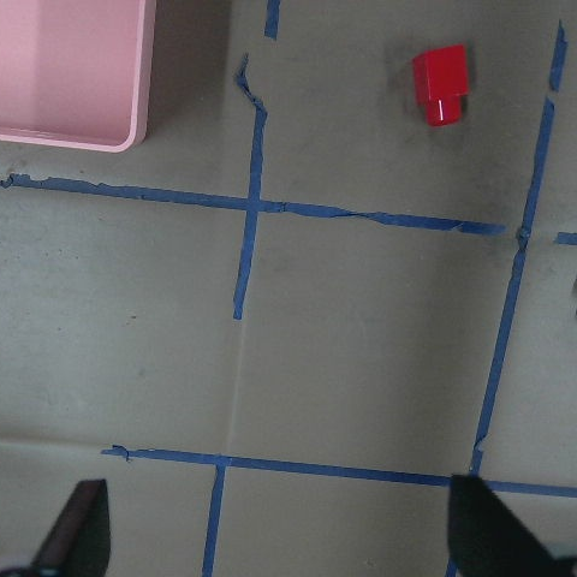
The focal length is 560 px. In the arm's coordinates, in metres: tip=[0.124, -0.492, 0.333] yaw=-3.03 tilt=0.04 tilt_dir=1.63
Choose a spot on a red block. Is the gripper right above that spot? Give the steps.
Red block: at (439, 69)
Going straight down, the gripper lands at: (250, 302)
Offset right in the image ≈ 0.147 m
Offset up in the image ≈ 0.187 m
Image right, in the arm's axes = (cos(yaw), sin(yaw)) = (cos(-3.03), sin(-3.03)) = (-0.994, -0.111)
Image up, in the arm's axes = (-sin(yaw), cos(yaw)) = (0.111, -0.994)
Move = offset right × image right + offset up × image up = 0.147 × (-0.994, -0.111) + 0.187 × (0.111, -0.994) = (-0.125, -0.202) m
New position = tip + move = (0.124, -0.492) + (-0.125, -0.202) = (-0.001, -0.694) m
Length of the move = √((-0.125)² + (-0.202)²) = 0.238 m
Lined up (within 0.02 m)? 0.238 ≥ 0.02, so no
